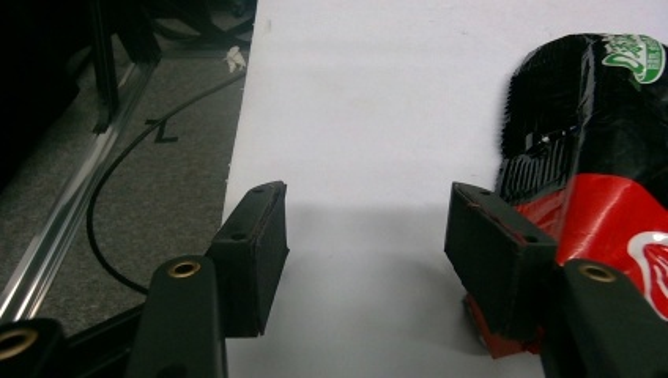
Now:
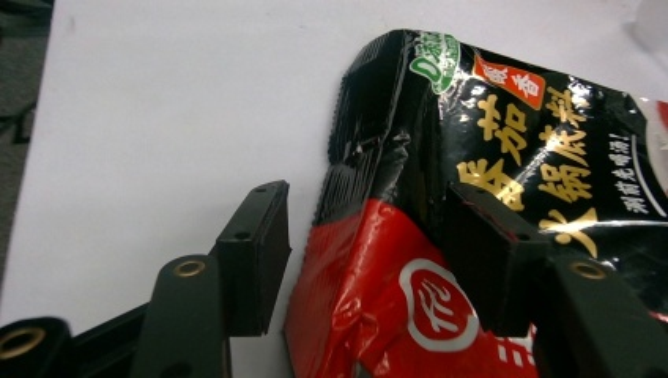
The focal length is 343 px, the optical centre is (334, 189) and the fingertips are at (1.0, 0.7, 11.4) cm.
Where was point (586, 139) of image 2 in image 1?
out of view
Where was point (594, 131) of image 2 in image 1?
out of view
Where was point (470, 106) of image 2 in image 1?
out of view
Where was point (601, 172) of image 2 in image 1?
out of view
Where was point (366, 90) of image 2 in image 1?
[543, 88]
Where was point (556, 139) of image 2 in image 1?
out of view
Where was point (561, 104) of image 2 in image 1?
out of view
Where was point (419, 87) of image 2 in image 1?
[619, 78]
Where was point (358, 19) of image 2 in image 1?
[521, 29]
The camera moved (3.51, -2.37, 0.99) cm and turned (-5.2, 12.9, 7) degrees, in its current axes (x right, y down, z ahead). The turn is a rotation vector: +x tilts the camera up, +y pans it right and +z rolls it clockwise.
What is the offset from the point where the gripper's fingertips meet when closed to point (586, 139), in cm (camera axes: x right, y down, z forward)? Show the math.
In image 1: out of view, so can't triangulate
Depth by eye ≈ 13.1 cm
Right of the camera ≈ 9.8 cm
Down from the camera ≈ -1.9 cm
From the fingertips = (right, down, depth) - fingertips = (9.8, -1.9, 13.1) - (1.0, 0.7, 11.4) = (8.8, -2.6, 1.7) cm
If I closed now, would that point be between the fingertips? no
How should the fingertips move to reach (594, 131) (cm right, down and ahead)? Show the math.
In image 1: out of view, so can't triangulate
Depth by eye ≈ 13.3 cm
Right of the camera = (x - centre x) * depth / focal length = (594 - 334) * 13.3 / 343 = 10.1 cm
Down from the camera = (y - centre y) * depth / focal length = (131 - 189) * 13.3 / 343 = -2.2 cm
From the fingertips = (right, down, depth) - fingertips = (10.1, -2.2, 13.3) - (1.0, 0.7, 11.4) = (9.1, -2.9, 1.9) cm
If I closed now, would that point be between the fingertips? no
